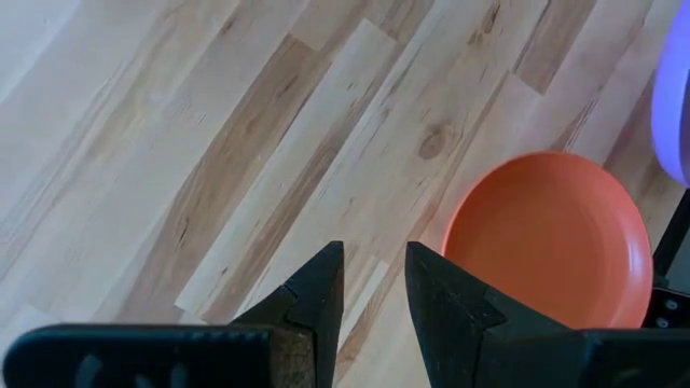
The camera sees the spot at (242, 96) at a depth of 278 mm.
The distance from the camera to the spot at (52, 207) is 252 mm.
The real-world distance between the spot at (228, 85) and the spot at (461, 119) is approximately 201 mm.
